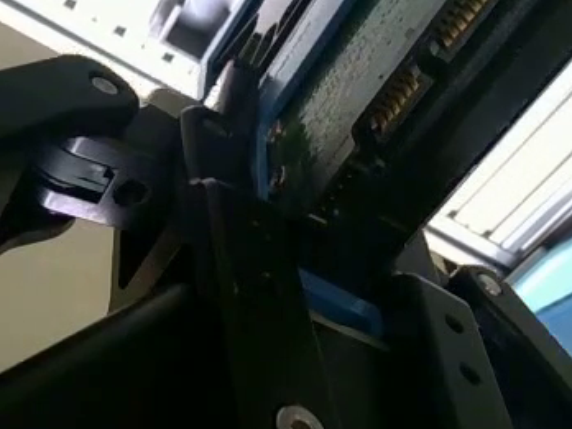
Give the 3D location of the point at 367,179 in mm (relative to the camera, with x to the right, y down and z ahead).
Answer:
(13, -6, 106)

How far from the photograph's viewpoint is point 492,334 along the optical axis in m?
0.117

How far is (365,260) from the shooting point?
113mm

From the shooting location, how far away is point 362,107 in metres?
0.104

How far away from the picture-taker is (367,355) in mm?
99

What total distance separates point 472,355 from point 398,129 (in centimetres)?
3.5

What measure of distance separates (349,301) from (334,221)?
0.044 ft

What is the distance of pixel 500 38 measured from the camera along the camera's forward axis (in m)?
0.094

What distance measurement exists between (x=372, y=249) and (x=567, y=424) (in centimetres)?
3.9

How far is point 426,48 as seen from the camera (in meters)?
0.097

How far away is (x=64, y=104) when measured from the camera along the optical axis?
9.9cm

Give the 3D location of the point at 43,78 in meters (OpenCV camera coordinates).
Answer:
(-0.039, -0.022, 0.101)

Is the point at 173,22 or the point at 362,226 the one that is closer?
the point at 362,226

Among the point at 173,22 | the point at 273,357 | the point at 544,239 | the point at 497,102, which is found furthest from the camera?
the point at 544,239

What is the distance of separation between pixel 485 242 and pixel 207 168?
0.524 m

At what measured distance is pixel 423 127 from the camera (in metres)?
0.101

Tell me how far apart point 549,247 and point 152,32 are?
15.53 inches

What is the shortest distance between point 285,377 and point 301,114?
5.9 centimetres

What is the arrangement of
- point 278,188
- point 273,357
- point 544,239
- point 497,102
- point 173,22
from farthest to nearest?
point 544,239 → point 173,22 → point 278,188 → point 497,102 → point 273,357

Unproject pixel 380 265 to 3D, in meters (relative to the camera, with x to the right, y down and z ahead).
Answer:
(0.016, 0.008, 0.113)

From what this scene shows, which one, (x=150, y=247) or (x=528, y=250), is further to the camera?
(x=528, y=250)

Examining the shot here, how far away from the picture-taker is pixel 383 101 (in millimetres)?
103
